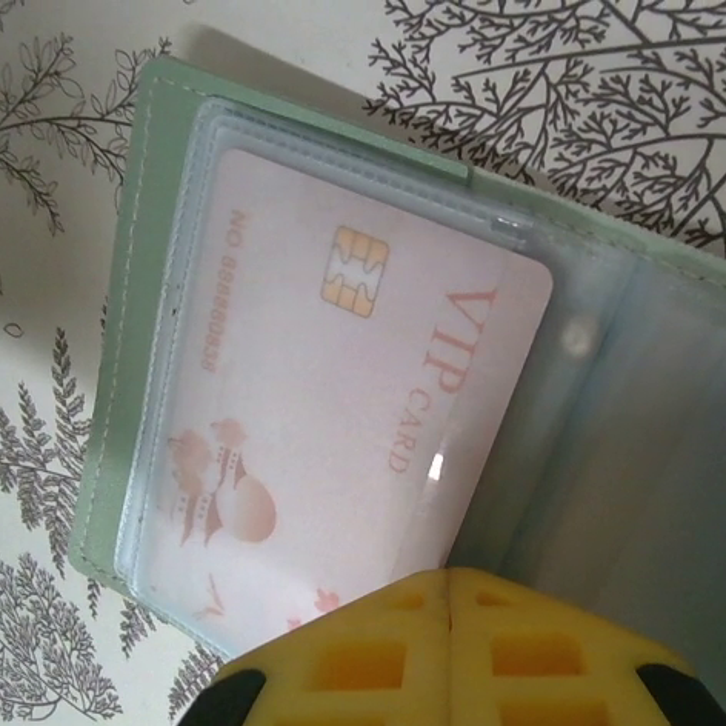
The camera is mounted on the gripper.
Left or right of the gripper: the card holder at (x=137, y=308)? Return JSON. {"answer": "left"}
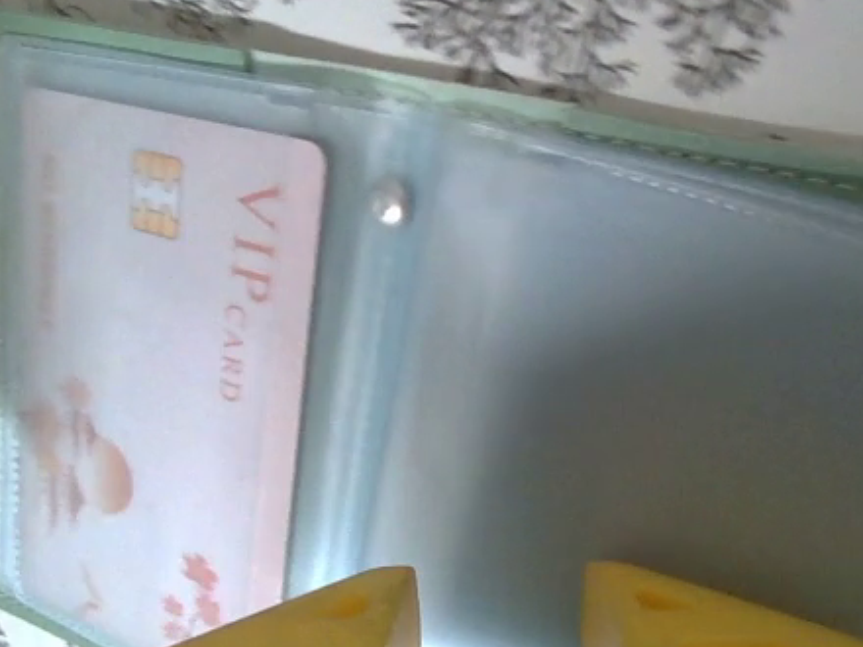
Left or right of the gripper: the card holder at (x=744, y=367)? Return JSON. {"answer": "right"}
